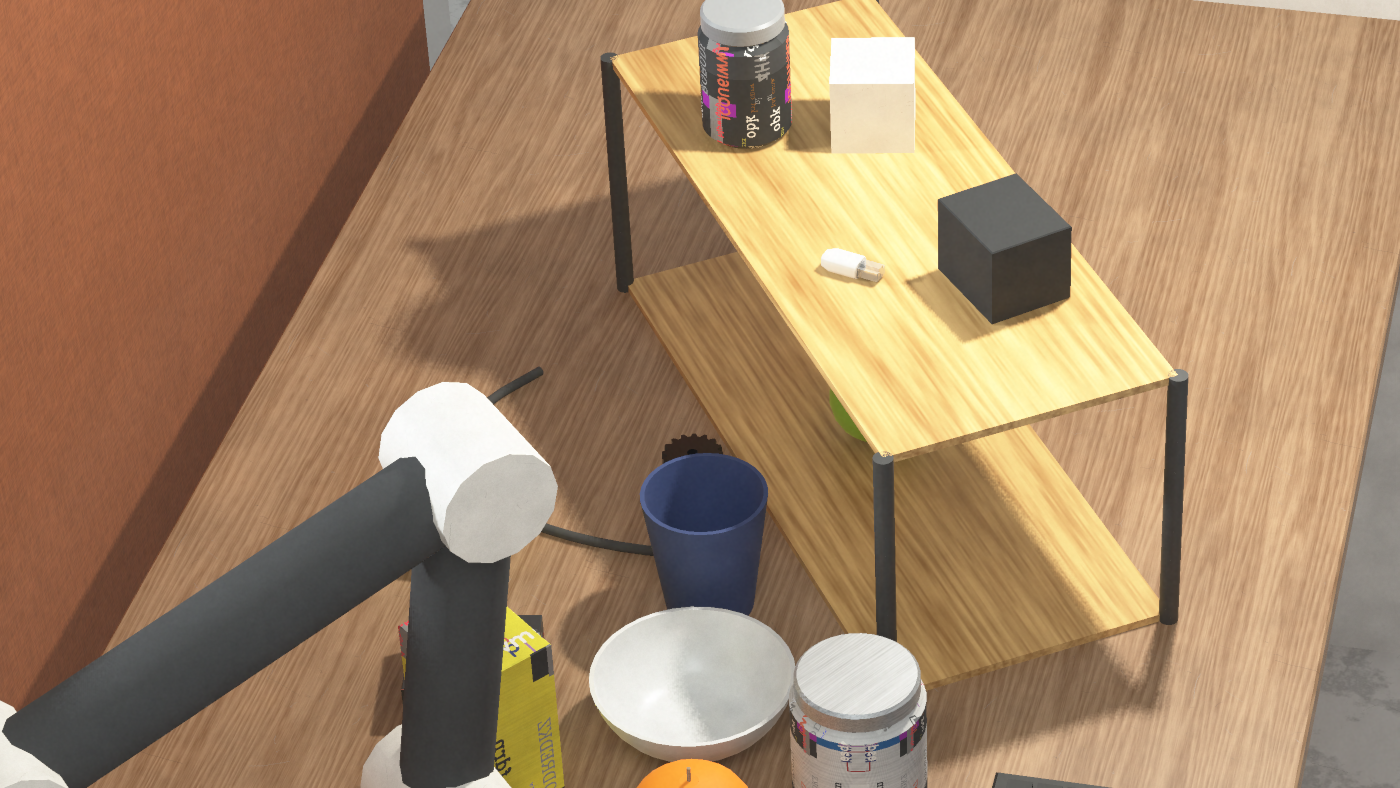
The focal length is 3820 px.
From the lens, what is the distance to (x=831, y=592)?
2574mm

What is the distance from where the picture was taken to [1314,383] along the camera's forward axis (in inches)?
107.81

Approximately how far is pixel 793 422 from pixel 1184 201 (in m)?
0.40

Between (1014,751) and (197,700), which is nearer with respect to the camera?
(197,700)

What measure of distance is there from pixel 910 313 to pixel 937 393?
8.6 centimetres

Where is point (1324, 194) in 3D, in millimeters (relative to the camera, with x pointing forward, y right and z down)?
(2921, 478, -153)

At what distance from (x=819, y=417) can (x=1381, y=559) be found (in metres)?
0.91

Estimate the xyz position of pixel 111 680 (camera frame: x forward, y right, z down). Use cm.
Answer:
(209.1, -32.2, 15.7)

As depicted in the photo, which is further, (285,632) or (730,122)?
(730,122)

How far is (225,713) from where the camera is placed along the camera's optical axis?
2515mm

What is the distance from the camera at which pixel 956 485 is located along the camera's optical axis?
2.66m

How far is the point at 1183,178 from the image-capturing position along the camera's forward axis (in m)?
2.95

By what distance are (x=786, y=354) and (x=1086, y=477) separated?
253 mm

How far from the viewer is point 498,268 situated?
2.89 metres

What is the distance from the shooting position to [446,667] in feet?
7.26

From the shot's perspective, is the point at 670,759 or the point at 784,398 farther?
the point at 784,398

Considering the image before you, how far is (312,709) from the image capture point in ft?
8.25

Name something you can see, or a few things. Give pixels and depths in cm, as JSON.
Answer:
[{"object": "block", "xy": [872, 95], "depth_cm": 260.1}, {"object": "jar", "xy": [744, 71], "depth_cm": 259.5}]
